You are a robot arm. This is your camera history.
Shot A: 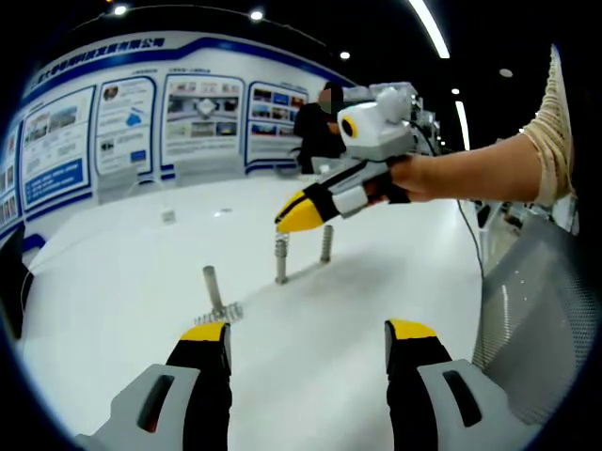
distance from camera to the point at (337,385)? Around 0.123 meters
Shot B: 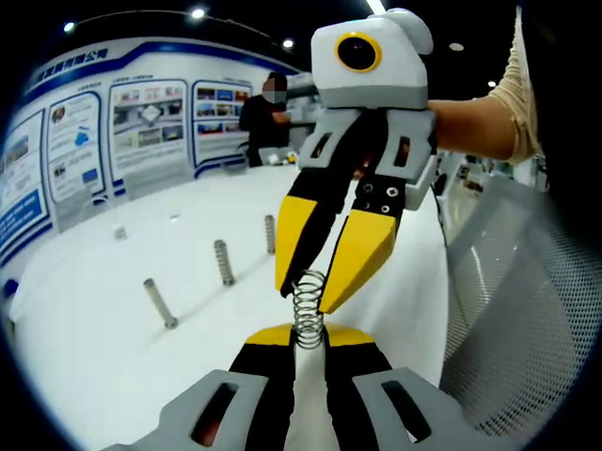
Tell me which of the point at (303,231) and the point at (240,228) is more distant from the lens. The point at (240,228)
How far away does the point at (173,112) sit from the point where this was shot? Around 1.539 meters
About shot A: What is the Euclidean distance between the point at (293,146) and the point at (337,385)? Around 2.826 meters
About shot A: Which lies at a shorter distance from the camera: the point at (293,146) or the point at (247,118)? The point at (247,118)
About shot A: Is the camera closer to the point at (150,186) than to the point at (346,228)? No
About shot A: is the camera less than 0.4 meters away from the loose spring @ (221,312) Yes
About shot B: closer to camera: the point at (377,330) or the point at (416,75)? The point at (416,75)
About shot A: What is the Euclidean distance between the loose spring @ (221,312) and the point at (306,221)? Around 0.134 meters
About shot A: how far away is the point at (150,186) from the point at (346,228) Around 2.066 meters
